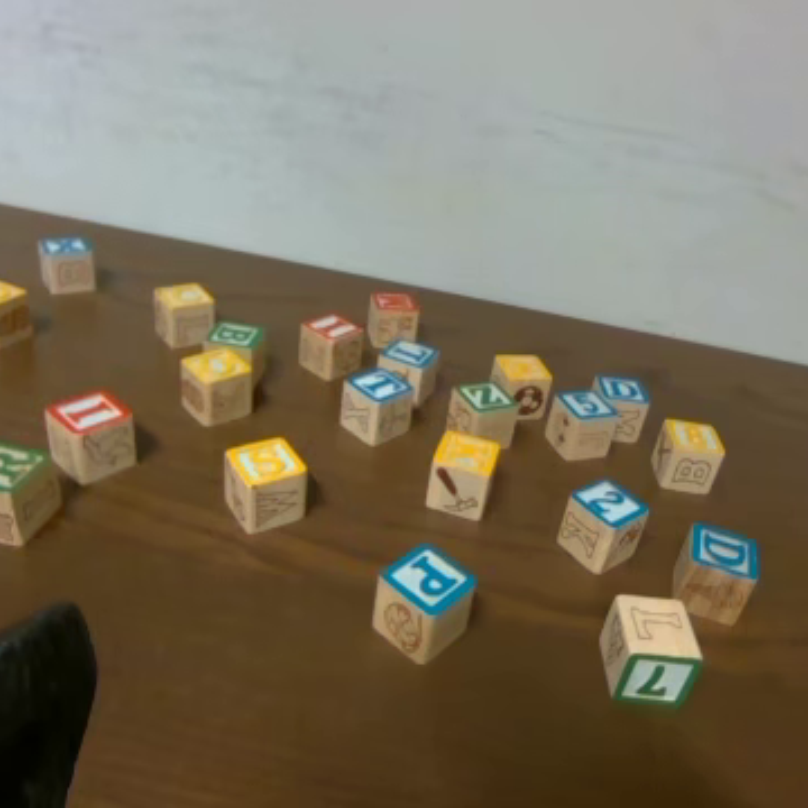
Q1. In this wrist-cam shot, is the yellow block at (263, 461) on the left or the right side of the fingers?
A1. Left.

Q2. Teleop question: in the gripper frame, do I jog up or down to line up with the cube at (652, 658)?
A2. Down.

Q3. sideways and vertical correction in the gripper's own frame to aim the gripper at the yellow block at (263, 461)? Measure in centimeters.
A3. Left: 9.1 cm and down: 9.8 cm.

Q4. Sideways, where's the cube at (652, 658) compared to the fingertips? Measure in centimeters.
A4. Right: 7.7 cm.

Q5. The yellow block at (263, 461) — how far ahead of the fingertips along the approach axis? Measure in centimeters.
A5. ~22.9 cm.

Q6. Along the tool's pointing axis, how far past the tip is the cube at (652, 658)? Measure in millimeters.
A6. ~145 mm.

